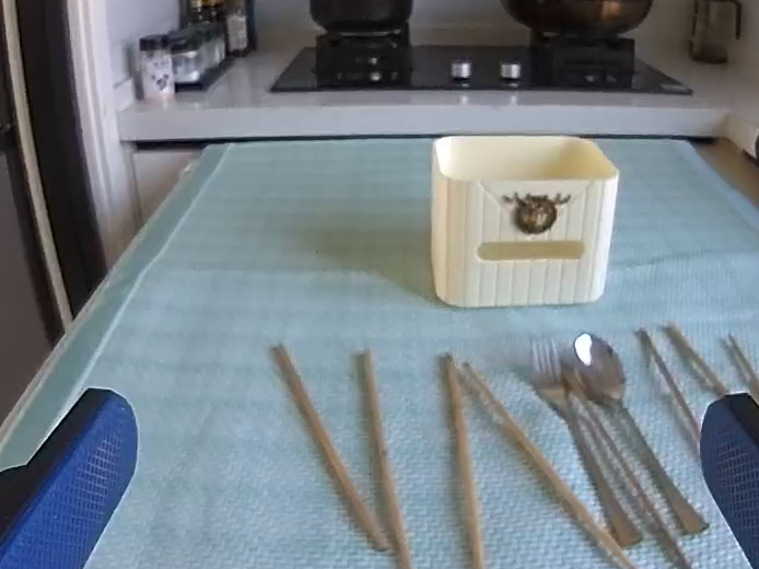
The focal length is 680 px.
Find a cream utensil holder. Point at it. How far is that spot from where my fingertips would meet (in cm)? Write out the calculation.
Where the fingertips would meet: at (413, 381), depth ≈ 13.1 cm
Cream utensil holder: at (520, 208), depth ≈ 57.7 cm
Ahead = object depth - fingertip depth = 57.7 - 13.1 = 44.6 cm
Right of the fingertips ≈ 9.1 cm
Down from the fingertips ≈ -3.2 cm
Distance = √(ahead² + right² + down²) = √(44.6² + 9.1² + (-3.2)²) = 45.6 cm
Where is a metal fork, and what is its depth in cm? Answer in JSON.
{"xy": [544, 357], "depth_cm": 54.1}
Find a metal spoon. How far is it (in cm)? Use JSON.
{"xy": [605, 381], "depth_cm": 49.0}
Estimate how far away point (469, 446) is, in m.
0.45
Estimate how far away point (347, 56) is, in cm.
125.9
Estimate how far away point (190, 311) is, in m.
0.61
